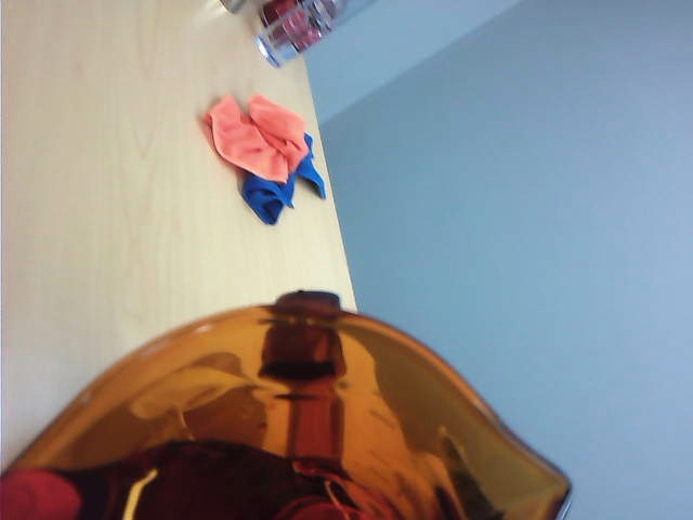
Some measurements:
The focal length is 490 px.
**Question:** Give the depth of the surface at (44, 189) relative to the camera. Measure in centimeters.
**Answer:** Its depth is about 36.8 centimeters.

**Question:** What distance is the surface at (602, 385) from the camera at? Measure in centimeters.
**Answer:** The surface at (602, 385) sits about 152.2 centimeters away.

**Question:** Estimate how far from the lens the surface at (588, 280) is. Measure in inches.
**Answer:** Roughly 64.8 inches.

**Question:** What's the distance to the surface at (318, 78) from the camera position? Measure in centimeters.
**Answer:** The depth is 238.4 centimeters.

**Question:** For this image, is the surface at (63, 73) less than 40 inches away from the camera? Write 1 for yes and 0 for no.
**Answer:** 1

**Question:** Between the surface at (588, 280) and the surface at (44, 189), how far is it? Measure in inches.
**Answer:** I'd say 64.4 inches.

